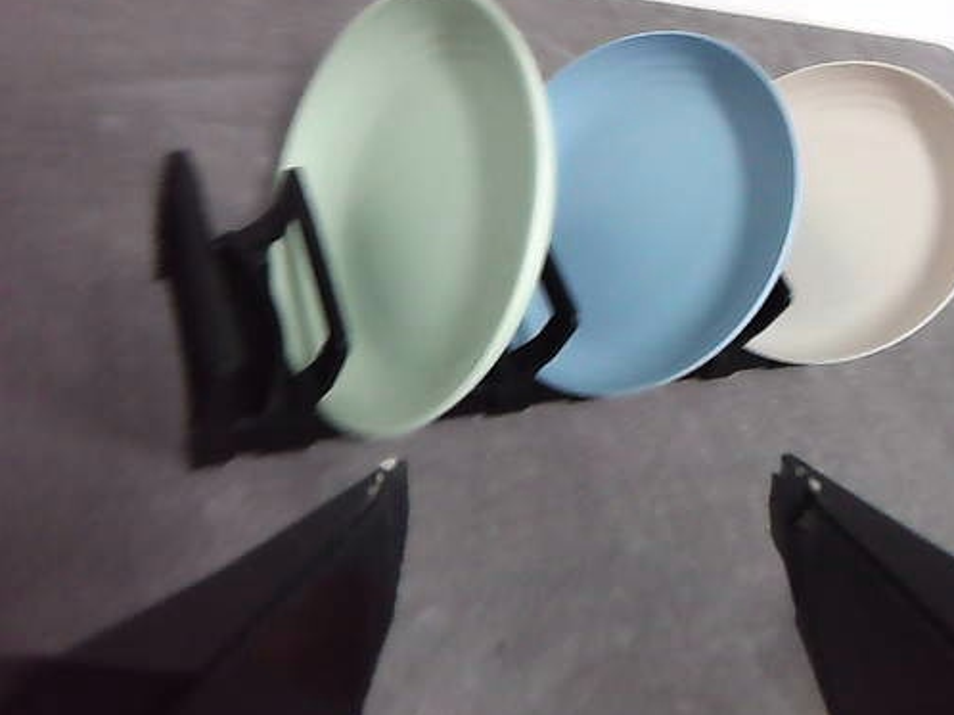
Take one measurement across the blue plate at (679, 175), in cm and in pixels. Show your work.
Real size ≈ 19.0 cm
Edges: (667, 380), (676, 33)
Size in pixels = √((676 - 667)² + (380 - 33)²) = 347 px
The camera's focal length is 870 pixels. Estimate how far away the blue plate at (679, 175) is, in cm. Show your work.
Depth = focal length · real size / size in pixels = 870 · 19.0 / 347 = 47.6 cm
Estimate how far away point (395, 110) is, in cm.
43.3
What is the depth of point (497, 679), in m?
0.389
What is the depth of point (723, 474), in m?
0.520
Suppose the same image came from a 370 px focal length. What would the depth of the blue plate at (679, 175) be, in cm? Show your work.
Depth = focal length · real size / size in pixels = 370 · 19.0 / 347 = 20.3 cm
